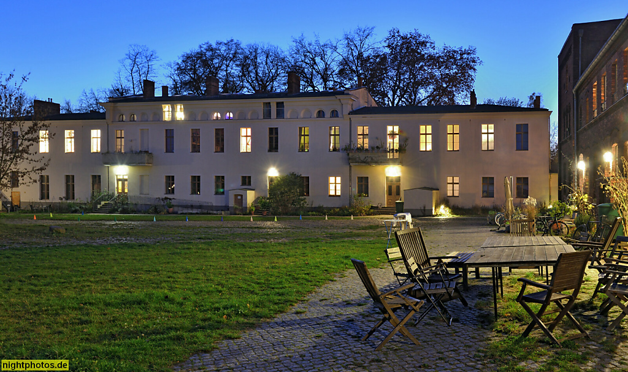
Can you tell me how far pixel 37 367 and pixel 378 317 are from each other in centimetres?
386

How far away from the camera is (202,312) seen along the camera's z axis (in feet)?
23.2

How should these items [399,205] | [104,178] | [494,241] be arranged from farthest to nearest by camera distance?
1. [104,178]
2. [399,205]
3. [494,241]

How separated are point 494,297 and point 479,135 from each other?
2947 centimetres

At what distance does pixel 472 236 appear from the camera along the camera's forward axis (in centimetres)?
1825

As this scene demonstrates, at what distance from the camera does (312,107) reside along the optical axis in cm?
3694

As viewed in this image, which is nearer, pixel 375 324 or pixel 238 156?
pixel 375 324

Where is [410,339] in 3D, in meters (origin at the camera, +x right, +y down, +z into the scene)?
(1.03, 1.64, 5.78)

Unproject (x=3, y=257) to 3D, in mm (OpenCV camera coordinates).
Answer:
(-7332, 1682, 12820)

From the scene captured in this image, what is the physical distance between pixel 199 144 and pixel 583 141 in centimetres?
2481

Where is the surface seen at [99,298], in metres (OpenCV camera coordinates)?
(-3.12, 1.64, 7.90)

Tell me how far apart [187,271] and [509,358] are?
273 inches

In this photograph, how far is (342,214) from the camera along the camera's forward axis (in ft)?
109

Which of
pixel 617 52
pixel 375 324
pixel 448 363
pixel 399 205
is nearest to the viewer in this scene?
pixel 448 363

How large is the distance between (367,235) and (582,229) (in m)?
6.90

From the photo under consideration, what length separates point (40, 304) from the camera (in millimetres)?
7570

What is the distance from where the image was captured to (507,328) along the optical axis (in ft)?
20.3

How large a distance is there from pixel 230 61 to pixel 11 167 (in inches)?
819

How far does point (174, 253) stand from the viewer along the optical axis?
13.6m

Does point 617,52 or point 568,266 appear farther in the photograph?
point 617,52

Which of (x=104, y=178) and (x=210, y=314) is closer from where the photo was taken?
(x=210, y=314)

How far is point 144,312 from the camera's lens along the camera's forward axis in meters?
7.07

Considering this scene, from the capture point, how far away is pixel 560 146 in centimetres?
4084
